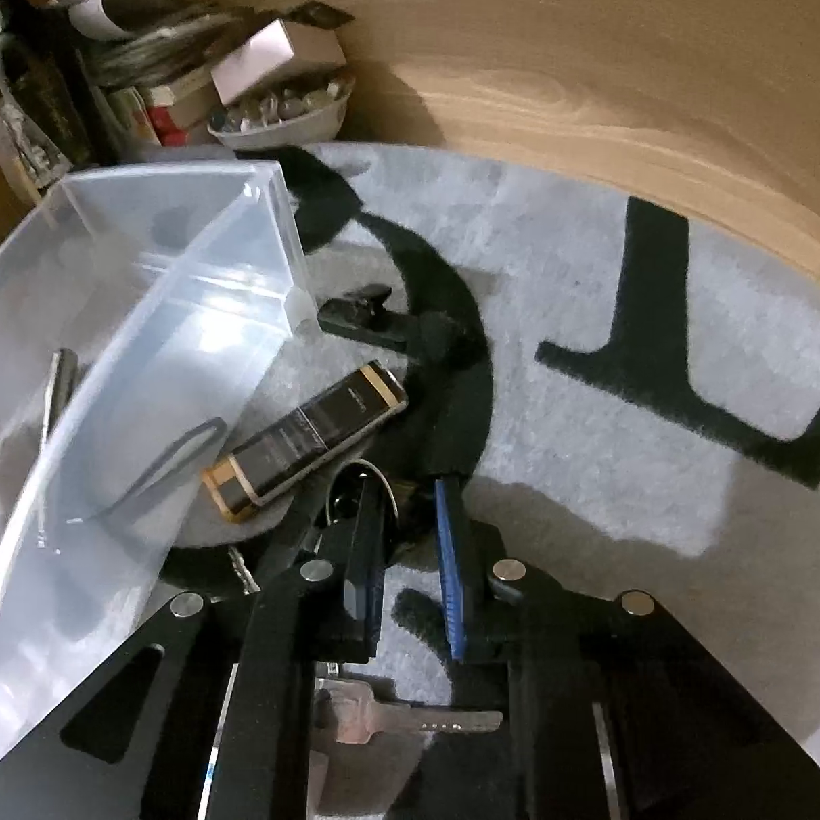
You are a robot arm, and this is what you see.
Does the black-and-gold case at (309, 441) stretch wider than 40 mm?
nope
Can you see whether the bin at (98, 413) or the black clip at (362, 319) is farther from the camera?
The black clip lies farther out.
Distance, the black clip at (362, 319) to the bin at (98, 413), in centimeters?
Close to 10.9 cm.
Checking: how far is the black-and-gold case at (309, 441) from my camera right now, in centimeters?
It's roughly 14.4 cm from the lens.
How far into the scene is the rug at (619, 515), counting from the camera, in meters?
Estimated at 0.133 m.
